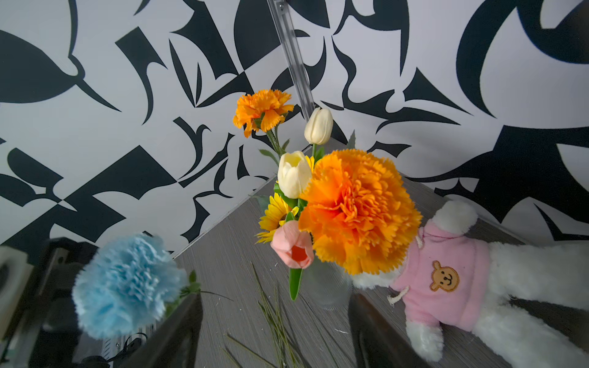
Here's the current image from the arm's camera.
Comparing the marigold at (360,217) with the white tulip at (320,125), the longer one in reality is the marigold.
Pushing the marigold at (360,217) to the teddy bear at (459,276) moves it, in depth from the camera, farther
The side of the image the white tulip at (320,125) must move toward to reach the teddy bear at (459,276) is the right.
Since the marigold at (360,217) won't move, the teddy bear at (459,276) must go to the left in the image to meet it.
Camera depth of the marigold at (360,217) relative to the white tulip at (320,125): closer.
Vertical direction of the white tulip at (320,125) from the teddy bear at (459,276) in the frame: up
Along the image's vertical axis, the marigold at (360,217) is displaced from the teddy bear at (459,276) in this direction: up.
